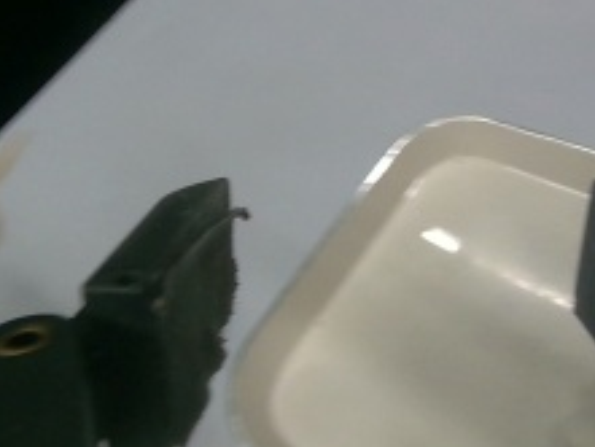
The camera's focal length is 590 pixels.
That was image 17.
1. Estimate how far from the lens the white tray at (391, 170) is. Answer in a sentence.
The camera is 0.237 m from the white tray at (391, 170).
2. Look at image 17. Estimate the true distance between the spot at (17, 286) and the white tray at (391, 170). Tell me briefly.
Somewhere around 0.222 m.
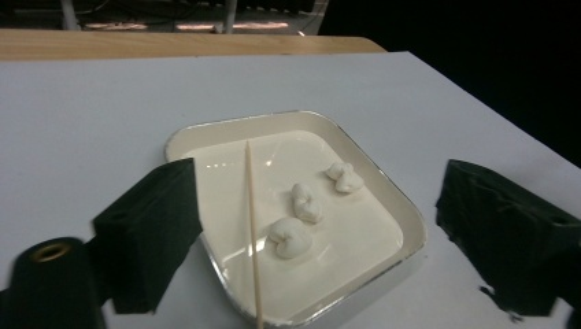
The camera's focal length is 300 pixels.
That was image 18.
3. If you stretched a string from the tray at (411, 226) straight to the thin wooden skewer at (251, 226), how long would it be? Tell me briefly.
0.117 m
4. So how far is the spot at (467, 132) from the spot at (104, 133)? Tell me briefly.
Somewhere around 0.400 m.
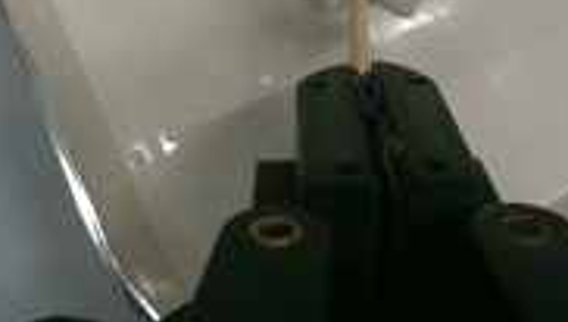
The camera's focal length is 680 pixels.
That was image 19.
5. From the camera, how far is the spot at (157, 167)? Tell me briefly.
About 0.120 m from the camera.
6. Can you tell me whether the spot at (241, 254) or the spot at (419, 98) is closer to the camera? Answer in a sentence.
The spot at (241, 254) is closest.
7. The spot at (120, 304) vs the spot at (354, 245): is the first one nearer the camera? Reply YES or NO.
NO
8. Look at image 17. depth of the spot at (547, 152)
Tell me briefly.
About 0.209 m from the camera.
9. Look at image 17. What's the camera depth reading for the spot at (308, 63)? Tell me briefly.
About 0.327 m.
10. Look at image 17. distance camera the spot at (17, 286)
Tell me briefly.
Somewhere near 0.336 m.
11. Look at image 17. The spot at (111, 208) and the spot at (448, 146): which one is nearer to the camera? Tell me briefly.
Should be the spot at (448, 146).
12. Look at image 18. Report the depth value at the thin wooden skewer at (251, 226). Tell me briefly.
Roughly 0.191 m from the viewpoint.
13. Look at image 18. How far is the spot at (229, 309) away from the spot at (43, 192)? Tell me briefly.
Roughly 0.128 m.
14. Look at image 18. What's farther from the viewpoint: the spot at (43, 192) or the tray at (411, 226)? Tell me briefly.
Looks like the tray at (411, 226).
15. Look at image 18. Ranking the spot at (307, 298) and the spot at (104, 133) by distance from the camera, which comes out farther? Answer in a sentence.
The spot at (104, 133) is the more distant one.
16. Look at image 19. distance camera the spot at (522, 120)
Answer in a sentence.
It's 0.130 m away.
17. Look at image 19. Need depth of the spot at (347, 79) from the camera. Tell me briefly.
0.102 m.
